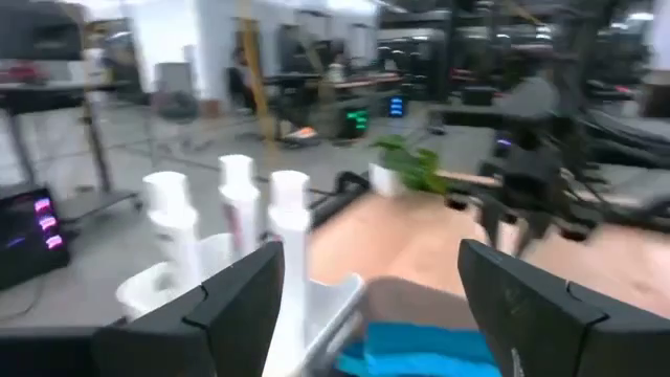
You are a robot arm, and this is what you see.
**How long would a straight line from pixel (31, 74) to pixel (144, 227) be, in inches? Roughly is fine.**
Pixel (31, 74) and pixel (144, 227) are 49 in apart.

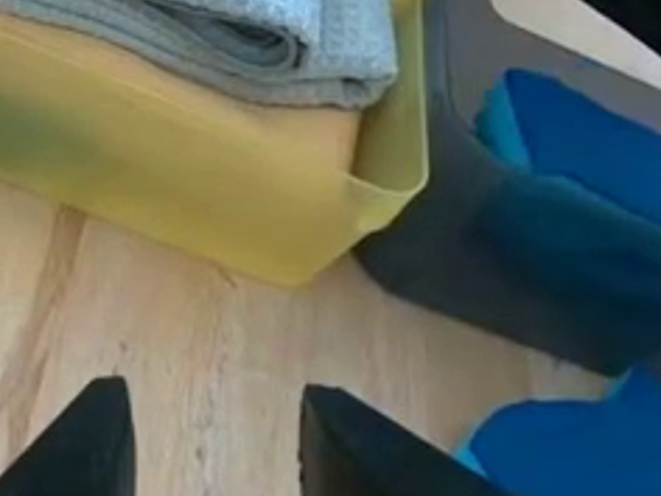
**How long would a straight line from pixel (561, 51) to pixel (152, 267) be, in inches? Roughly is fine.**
Pixel (561, 51) and pixel (152, 267) are 9 in apart.

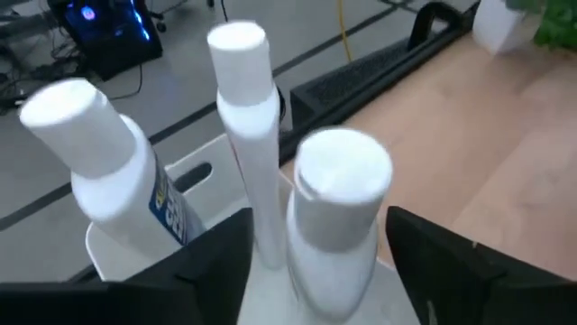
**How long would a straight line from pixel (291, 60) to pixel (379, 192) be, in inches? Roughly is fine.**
Pixel (291, 60) and pixel (379, 192) are 83 in apart.

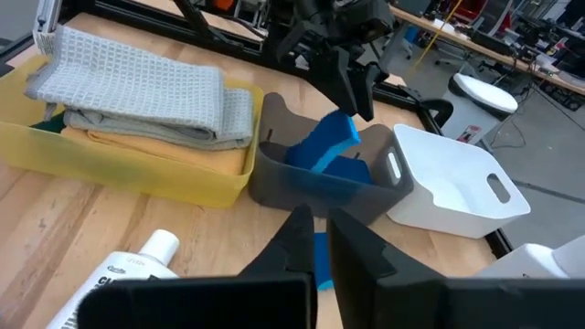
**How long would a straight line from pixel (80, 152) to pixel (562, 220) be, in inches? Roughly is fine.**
Pixel (80, 152) and pixel (562, 220) are 124 in apart.

